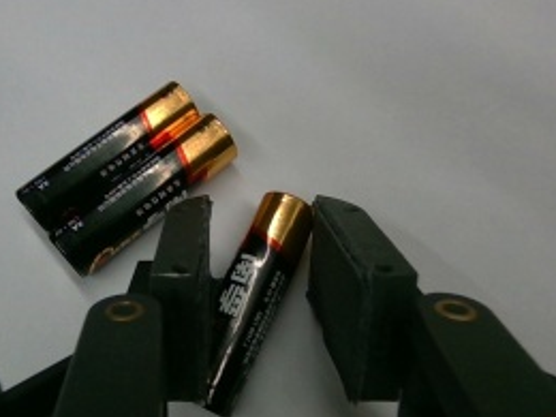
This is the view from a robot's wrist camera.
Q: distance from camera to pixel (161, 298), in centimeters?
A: From the viewpoint of this photo, pixel (161, 298) is 7.0 centimeters away.
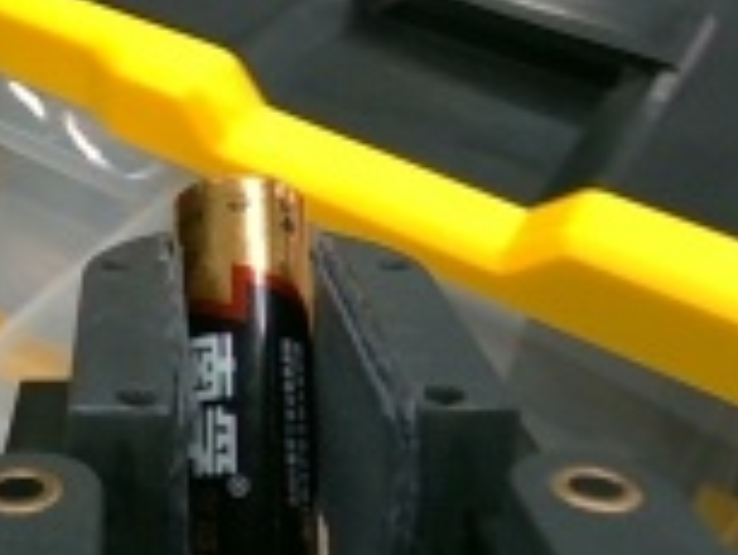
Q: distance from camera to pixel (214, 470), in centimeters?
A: From the viewpoint of this photo, pixel (214, 470) is 9.5 centimeters away.
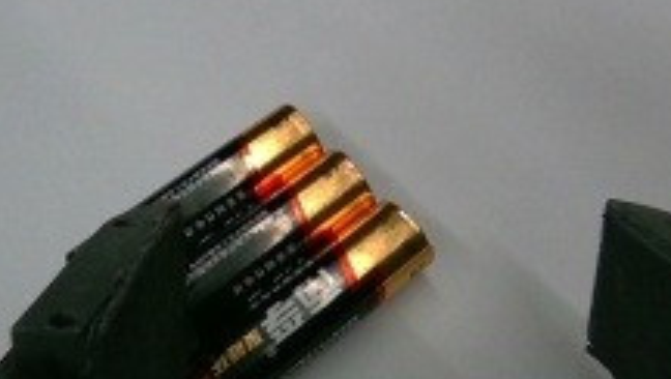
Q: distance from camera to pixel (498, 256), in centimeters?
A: From the viewpoint of this photo, pixel (498, 256) is 12.3 centimeters away.
